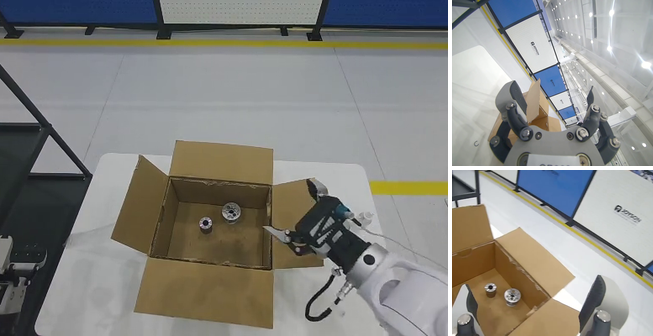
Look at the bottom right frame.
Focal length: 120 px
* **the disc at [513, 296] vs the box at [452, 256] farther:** the disc
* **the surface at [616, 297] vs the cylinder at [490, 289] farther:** the cylinder at [490, 289]
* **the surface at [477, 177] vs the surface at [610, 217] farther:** the surface at [610, 217]
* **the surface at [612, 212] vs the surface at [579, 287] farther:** the surface at [612, 212]
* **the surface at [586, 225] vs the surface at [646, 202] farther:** the surface at [586, 225]
